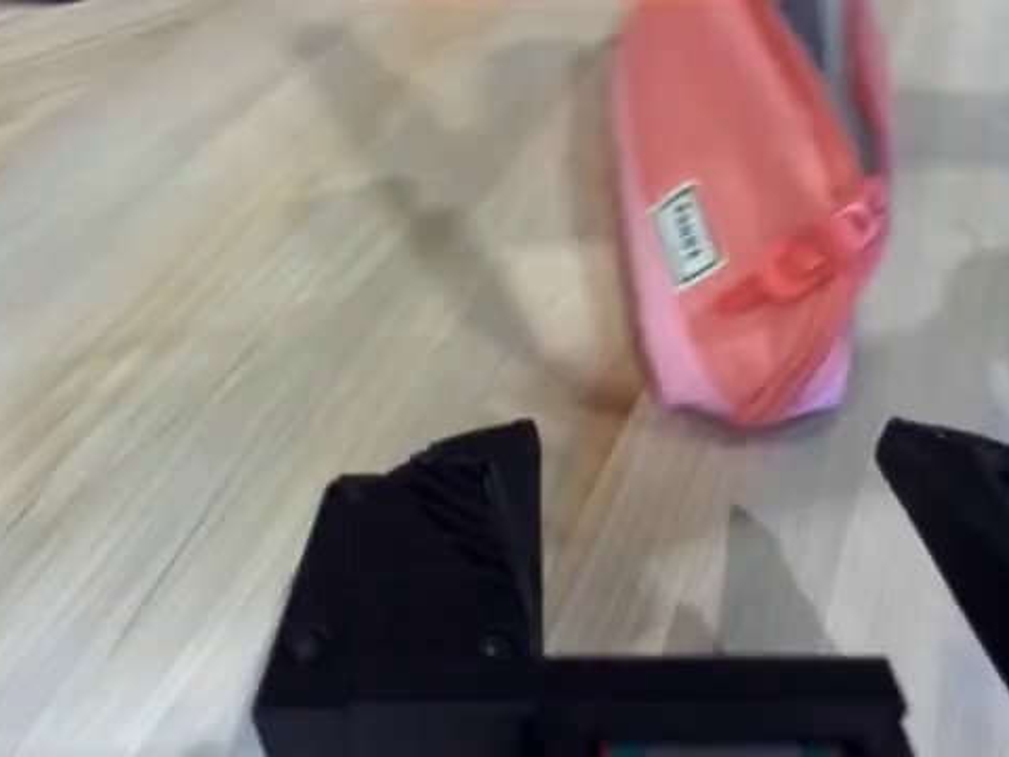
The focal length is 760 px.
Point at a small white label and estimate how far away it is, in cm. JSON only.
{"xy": [682, 228], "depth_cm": 25.9}
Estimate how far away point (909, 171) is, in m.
0.41
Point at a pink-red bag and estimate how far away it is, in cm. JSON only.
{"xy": [751, 114], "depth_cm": 24.1}
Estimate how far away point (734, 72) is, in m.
0.25
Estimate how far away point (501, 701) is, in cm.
9.4
